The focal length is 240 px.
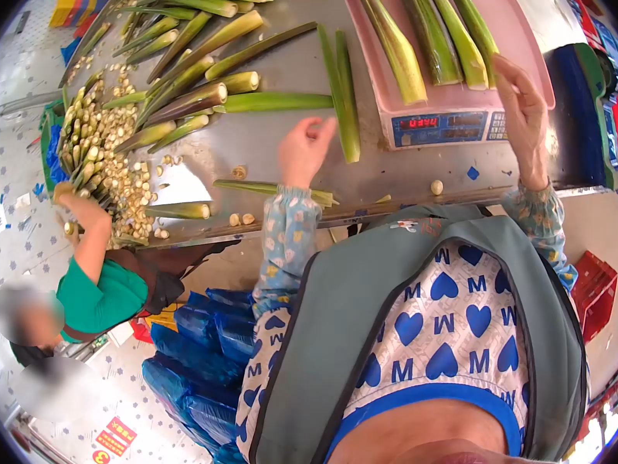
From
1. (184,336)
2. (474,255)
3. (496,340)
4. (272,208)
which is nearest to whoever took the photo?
(496,340)

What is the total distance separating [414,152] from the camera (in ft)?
1.371

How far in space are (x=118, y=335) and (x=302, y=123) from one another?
231.2 centimetres

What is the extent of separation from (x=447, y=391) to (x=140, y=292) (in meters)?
0.813

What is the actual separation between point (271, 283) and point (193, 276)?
1.731m

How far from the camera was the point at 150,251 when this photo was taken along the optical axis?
660 mm

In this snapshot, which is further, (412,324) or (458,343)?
(412,324)

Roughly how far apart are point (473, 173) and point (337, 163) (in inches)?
11.54

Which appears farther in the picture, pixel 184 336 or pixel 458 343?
pixel 184 336

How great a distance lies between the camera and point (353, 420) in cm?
13.1

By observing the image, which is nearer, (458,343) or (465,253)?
(458,343)

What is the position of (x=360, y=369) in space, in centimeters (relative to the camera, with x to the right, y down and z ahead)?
(3.9, 10.6, 15.8)

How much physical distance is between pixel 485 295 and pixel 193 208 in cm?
65.3

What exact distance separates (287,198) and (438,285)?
0.795ft

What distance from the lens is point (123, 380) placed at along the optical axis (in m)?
1.633

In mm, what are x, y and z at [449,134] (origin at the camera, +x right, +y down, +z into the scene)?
(254, -175, 345)

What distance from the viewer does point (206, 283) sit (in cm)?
178.2

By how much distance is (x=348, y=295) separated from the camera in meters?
0.199

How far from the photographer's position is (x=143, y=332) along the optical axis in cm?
205.6

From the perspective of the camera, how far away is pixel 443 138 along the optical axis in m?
0.358

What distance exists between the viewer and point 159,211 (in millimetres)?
644

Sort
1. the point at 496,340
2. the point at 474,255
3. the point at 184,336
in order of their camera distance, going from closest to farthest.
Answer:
1. the point at 496,340
2. the point at 474,255
3. the point at 184,336

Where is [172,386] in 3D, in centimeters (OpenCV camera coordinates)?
(-60.1, 67.8, 74.5)
